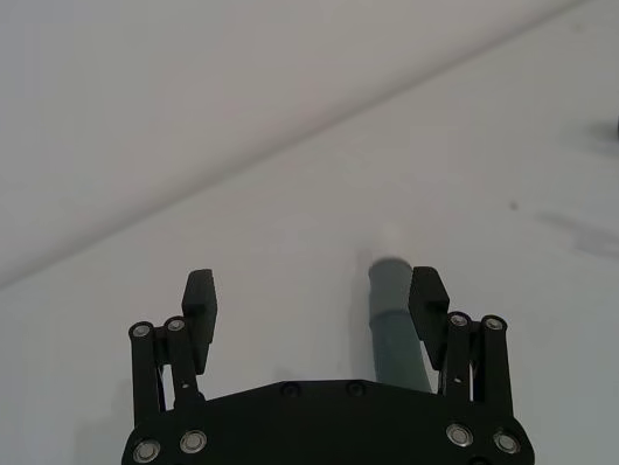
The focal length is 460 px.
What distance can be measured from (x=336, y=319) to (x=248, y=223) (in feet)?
0.335

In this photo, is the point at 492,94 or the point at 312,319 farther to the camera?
the point at 492,94

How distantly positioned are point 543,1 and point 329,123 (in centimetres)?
28.4

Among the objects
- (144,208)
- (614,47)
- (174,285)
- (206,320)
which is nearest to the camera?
(206,320)

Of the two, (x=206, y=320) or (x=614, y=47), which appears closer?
(x=206, y=320)

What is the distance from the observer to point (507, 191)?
0.333 m

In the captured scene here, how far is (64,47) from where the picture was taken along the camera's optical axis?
0.269m

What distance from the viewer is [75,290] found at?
0.288 meters

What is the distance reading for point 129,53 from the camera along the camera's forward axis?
292 mm

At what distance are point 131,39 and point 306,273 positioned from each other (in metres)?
0.187

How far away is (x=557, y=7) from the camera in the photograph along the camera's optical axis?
500mm

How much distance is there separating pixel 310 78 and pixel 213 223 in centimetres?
15.6

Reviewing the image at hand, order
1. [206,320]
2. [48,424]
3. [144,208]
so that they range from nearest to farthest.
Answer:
[206,320] < [48,424] < [144,208]

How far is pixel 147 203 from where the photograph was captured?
35.7 cm

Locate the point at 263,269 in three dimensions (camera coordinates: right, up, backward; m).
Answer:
(-0.029, -0.023, -0.292)

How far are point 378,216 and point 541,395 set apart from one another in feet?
0.485

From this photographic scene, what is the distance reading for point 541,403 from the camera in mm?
218

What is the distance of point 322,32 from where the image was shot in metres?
0.371

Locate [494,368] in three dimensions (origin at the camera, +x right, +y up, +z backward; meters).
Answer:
(0.052, -0.038, -0.130)

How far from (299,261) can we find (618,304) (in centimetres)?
18.2

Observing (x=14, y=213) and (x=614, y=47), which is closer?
(x=14, y=213)

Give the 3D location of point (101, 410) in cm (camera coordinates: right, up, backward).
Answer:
(-10.5, -9.0, -22.7)

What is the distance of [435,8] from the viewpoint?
42.7 centimetres
